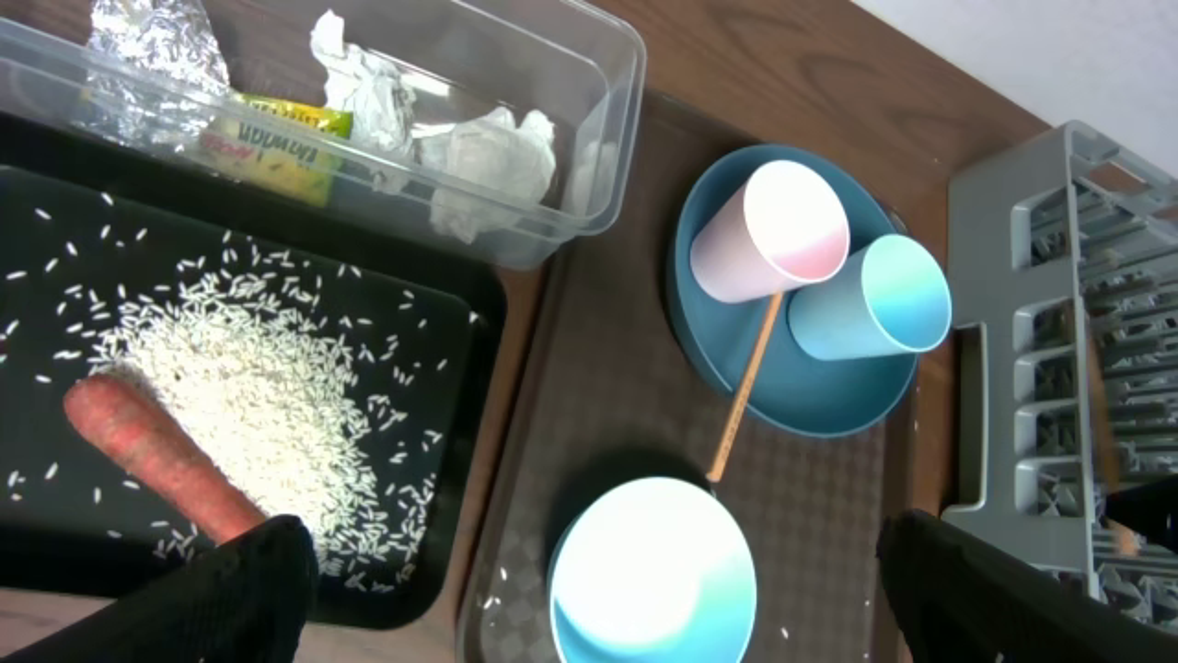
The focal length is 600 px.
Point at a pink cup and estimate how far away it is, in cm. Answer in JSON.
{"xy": [770, 245], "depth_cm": 35.5}
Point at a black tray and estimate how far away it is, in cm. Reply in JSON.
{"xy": [59, 551], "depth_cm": 26.2}
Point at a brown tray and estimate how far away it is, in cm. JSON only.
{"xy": [619, 413], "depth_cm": 37.8}
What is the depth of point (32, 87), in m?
0.257
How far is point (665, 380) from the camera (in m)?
0.395
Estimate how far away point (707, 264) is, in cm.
39.0
